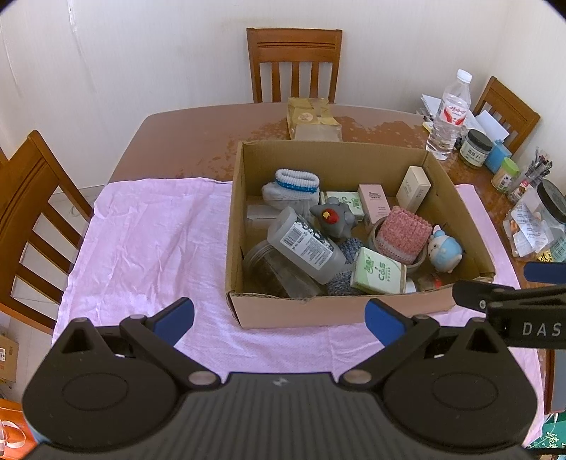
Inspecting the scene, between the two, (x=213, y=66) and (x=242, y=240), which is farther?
(x=213, y=66)

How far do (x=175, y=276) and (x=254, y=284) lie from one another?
10.7cm

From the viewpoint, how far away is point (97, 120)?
989mm

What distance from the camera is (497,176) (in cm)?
44.6

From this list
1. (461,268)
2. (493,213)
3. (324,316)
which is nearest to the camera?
(324,316)

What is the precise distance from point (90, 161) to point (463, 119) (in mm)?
1692

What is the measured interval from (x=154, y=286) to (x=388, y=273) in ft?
0.93

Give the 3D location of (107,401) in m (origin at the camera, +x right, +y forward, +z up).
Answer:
(-0.040, 0.042, -0.038)

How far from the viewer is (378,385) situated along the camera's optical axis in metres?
0.06

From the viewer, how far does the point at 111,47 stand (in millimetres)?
710

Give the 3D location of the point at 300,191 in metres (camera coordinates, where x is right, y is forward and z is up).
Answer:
(0.029, 0.357, 0.066)

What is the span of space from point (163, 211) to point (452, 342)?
403 millimetres

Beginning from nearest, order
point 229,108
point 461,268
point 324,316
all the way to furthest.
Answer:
point 324,316 → point 461,268 → point 229,108

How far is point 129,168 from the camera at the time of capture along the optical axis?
1.496 ft

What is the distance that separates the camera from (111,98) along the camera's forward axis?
0.91 m

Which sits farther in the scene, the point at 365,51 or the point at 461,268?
the point at 365,51

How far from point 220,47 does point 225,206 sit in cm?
85.7

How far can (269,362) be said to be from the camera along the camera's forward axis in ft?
0.89

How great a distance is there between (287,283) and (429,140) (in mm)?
475

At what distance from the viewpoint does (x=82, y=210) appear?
21.75 inches

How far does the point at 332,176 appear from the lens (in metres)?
0.38

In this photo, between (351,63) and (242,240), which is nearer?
(242,240)

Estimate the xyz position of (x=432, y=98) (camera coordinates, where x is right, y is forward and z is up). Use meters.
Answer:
(0.711, 0.937, 0.652)
